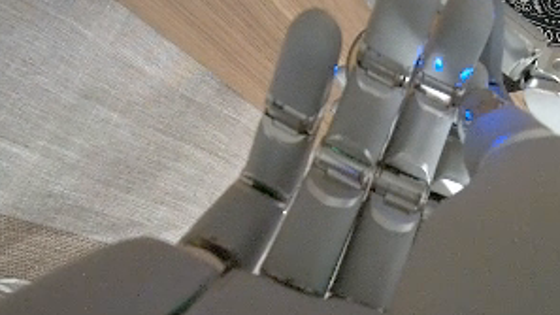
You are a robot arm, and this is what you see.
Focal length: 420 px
* **depth of the point at column 65, row 163 (millimeters):** 502
* **the point at column 557, row 104 rearward offset from the point at column 270, row 195 (millimeters):** 55
* **real distance the point at column 557, row 104 to the point at column 65, row 163 (millimeters):** 466
* **camera depth of the point at column 408, row 65 (millimeters):** 105
* **measured depth of the point at column 349, row 191 (millimeters):** 106
* **camera-to-point at column 374, row 193 distance (millimeters):** 109
* **depth at the point at column 272, row 134 (millimeters):** 113
